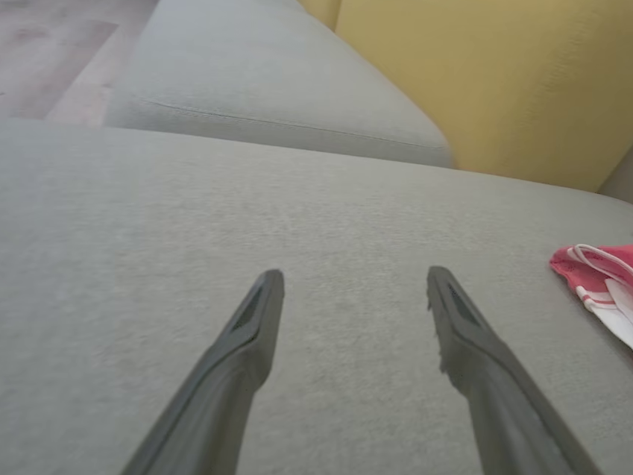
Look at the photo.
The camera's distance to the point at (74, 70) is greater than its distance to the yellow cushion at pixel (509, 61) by 78 cm.
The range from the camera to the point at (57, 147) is 29 cm.
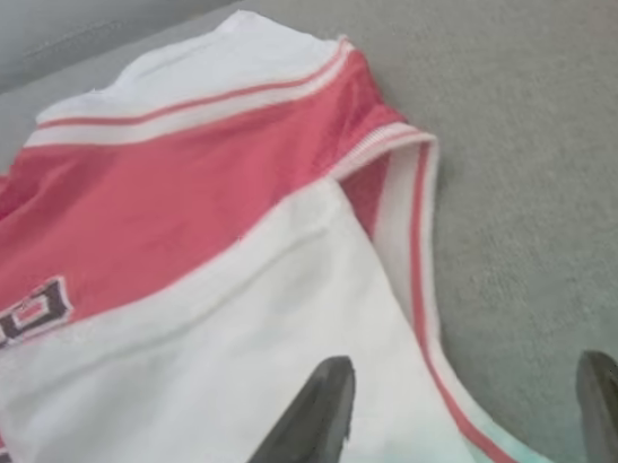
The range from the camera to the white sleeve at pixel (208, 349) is 18 cm.
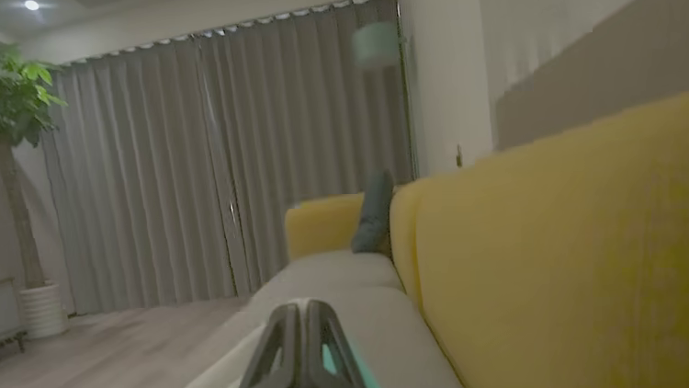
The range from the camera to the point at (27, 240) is 305 cm.
